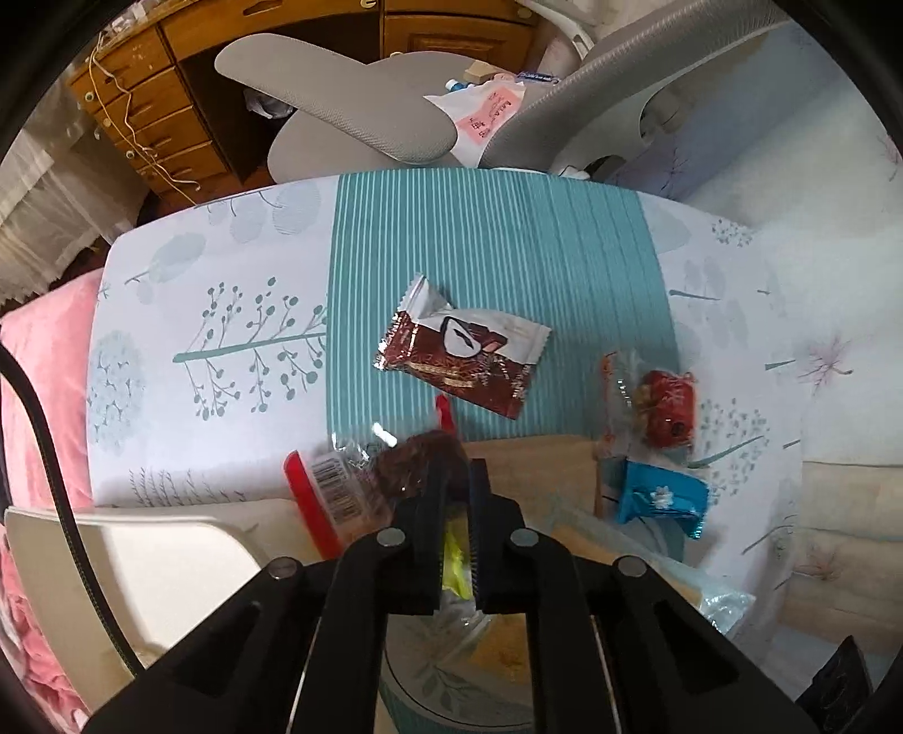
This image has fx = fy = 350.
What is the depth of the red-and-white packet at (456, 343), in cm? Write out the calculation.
Actual span ~ 7.7 cm
Edges: (392, 319), (532, 372)
Span in the image = sqrt((532 - 392)**2 + (372 - 319)**2) = 150 px
Distance from the camera = focal length * actual span / span in the image = 350 * 7.7 / 150 = 18.0 cm
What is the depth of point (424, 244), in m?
0.20
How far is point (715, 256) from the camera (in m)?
0.23
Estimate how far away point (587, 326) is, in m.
0.20
